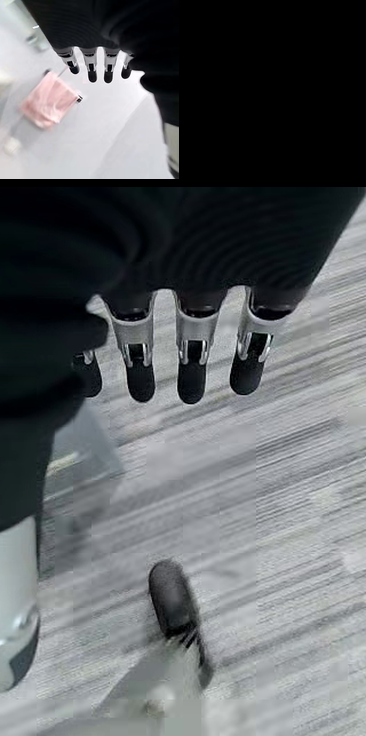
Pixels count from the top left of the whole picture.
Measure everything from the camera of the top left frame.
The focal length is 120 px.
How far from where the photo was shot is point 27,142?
82.4 centimetres

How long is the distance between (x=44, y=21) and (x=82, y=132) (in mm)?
972

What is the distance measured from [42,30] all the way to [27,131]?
2.938 feet

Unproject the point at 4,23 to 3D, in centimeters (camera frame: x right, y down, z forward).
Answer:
(-54.0, -42.5, 85.3)

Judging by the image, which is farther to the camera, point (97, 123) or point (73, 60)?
point (97, 123)

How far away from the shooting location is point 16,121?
81.3cm

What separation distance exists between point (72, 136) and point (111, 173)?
1.418 feet

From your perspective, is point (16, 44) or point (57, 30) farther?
point (16, 44)

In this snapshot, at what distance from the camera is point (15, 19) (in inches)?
34.45

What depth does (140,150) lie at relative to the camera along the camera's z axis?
0.861 meters

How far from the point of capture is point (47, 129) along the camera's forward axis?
0.875 meters

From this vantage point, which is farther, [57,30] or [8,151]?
[8,151]

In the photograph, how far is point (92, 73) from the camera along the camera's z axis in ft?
0.664

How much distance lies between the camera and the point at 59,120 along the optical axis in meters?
0.867

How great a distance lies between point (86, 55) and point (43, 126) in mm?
829

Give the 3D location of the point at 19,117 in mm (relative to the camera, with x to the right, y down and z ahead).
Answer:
(-451, 184, 819)

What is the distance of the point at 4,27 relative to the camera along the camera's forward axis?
0.849 m
